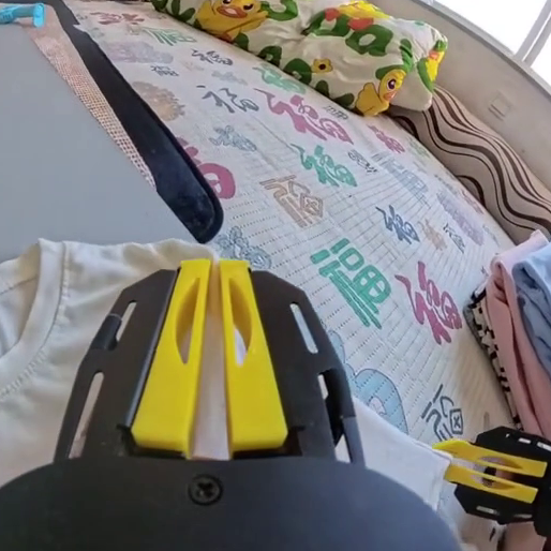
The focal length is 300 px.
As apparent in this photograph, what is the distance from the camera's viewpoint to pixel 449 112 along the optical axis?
1180mm

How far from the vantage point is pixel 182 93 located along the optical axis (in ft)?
1.776

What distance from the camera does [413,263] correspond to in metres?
0.522

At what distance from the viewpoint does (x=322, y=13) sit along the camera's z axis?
36.50 inches

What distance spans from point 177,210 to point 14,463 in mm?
305

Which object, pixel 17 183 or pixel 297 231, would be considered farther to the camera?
pixel 297 231

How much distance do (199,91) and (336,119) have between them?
1.406 ft

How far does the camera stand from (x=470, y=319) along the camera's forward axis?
50.1 cm

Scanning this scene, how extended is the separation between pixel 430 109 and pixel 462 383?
49.92 inches

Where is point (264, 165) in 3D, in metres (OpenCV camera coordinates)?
(-0.015, -0.185, 0.489)

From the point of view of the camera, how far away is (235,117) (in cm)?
55.9

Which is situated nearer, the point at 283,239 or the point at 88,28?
the point at 283,239

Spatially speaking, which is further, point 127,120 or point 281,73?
point 281,73

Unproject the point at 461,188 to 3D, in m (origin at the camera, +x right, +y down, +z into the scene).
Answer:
(0.776, -0.333, 1.096)

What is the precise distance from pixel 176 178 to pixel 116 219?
0.116 meters

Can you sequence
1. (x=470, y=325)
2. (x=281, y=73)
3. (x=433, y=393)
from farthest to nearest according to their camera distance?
1. (x=281, y=73)
2. (x=470, y=325)
3. (x=433, y=393)

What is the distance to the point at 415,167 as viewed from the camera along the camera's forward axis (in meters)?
0.902

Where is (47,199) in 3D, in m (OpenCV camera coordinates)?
(-0.247, -0.082, 0.258)

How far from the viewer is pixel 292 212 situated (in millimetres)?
445

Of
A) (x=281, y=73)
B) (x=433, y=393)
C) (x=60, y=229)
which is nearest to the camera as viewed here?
(x=60, y=229)

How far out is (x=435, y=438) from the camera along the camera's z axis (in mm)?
332

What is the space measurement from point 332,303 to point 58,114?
0.499 m

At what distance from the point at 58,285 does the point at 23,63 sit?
1.994ft
